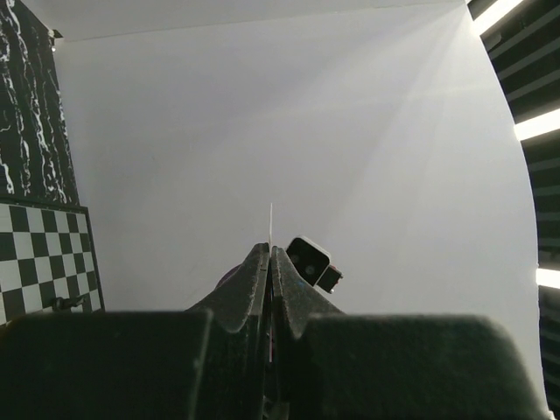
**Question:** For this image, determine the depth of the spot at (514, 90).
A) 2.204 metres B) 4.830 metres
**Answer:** A

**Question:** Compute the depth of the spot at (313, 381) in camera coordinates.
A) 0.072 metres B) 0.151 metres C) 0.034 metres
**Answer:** C

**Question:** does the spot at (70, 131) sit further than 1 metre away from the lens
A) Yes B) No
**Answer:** B

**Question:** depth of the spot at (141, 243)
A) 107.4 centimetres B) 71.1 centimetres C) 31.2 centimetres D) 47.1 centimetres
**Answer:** B

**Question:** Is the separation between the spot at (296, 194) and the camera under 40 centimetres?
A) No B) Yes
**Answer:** A

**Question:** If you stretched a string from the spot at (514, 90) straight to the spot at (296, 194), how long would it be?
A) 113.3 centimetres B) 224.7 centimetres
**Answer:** B

